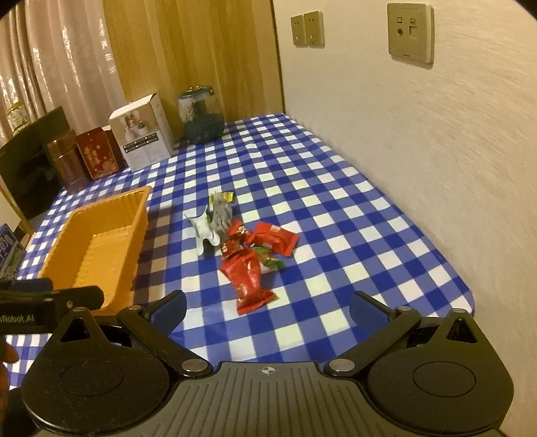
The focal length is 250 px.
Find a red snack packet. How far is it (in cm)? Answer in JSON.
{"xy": [269, 235], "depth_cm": 35.7}
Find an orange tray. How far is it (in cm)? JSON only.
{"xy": [97, 248], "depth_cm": 43.0}
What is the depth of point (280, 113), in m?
0.800
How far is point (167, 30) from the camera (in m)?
0.515
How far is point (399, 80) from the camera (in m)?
0.283
